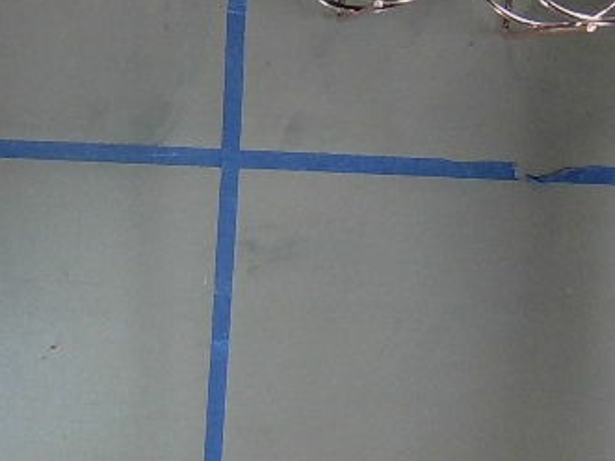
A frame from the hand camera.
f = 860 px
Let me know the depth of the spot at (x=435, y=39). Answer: The camera is 46.1 centimetres from the spot at (x=435, y=39).
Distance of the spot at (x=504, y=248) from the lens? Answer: It's roughly 48.5 centimetres from the lens.
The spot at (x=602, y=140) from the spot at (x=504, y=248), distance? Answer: Around 7.7 centimetres.
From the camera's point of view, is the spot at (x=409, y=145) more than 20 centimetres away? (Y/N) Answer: Y
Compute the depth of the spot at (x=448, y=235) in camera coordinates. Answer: The spot at (x=448, y=235) sits about 48.1 centimetres away.
